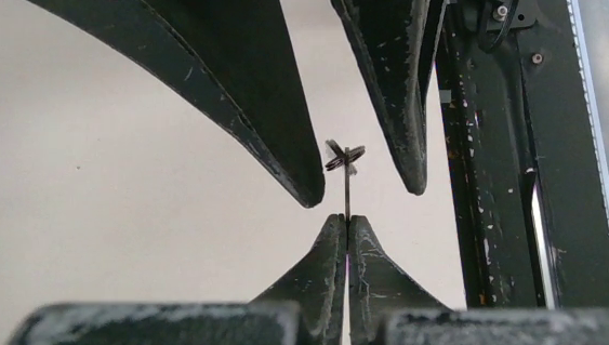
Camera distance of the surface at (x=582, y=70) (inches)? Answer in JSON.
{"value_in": 16.5}
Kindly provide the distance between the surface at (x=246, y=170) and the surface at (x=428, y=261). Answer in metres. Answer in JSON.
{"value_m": 0.186}
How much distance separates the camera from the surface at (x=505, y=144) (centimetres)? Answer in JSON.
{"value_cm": 41.8}
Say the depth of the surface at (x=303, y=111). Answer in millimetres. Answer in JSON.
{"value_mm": 154}
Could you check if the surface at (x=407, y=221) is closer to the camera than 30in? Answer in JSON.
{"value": true}
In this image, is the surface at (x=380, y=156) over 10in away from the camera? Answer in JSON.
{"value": true}
